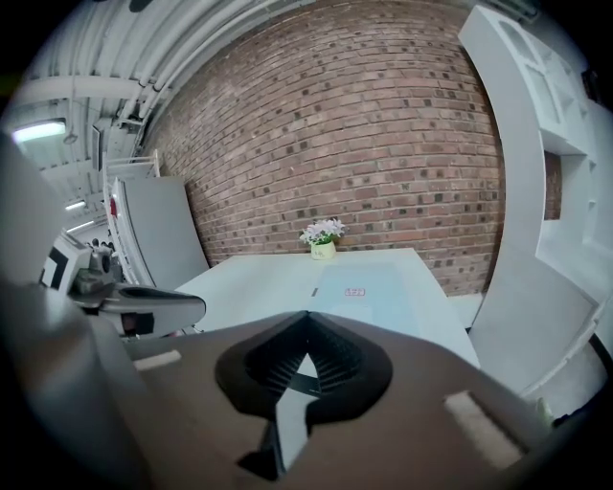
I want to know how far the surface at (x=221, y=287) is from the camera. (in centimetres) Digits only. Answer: 61.6
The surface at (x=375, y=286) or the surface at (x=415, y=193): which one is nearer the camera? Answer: surface at (x=375, y=286)
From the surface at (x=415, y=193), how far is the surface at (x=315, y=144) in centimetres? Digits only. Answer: 53.4
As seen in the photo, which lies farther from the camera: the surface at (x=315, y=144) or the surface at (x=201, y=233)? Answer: surface at (x=201, y=233)
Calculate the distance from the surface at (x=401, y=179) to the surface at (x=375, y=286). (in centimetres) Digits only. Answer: 52.9
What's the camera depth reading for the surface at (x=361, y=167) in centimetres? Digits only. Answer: 61.0
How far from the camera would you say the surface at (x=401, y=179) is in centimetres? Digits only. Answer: 56.7
